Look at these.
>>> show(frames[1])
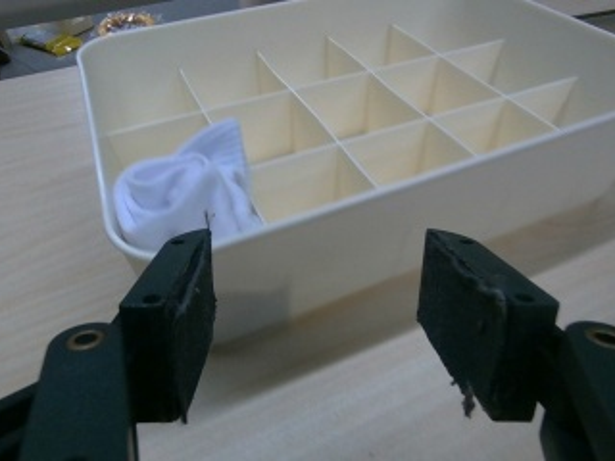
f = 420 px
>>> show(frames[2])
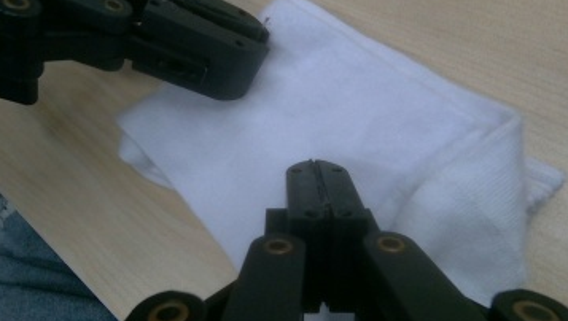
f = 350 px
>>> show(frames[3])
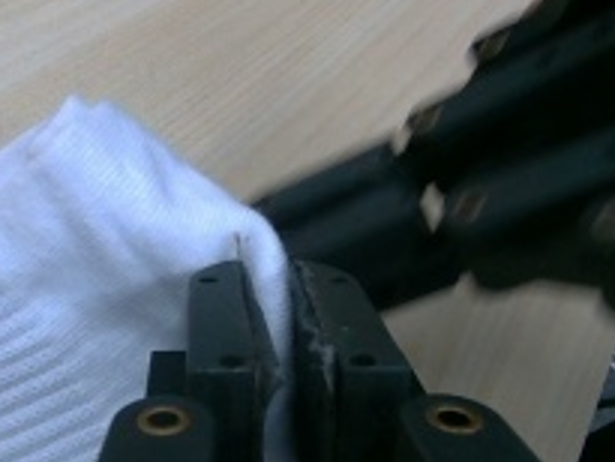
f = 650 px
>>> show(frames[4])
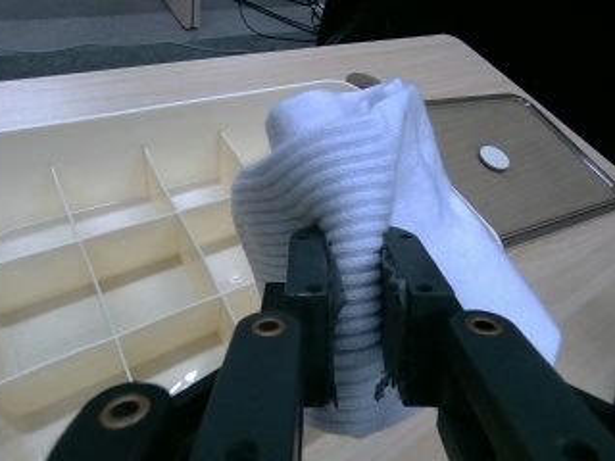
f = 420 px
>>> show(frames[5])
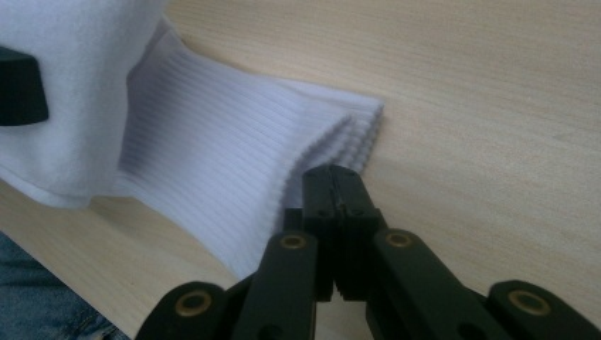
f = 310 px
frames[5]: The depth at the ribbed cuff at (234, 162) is 118 mm.
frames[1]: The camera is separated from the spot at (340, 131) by 306 mm.
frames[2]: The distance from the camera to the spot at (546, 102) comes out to 114 mm.
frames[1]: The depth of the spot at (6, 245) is 223 mm.
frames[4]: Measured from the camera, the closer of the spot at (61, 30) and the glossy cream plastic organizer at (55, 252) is the glossy cream plastic organizer at (55, 252).
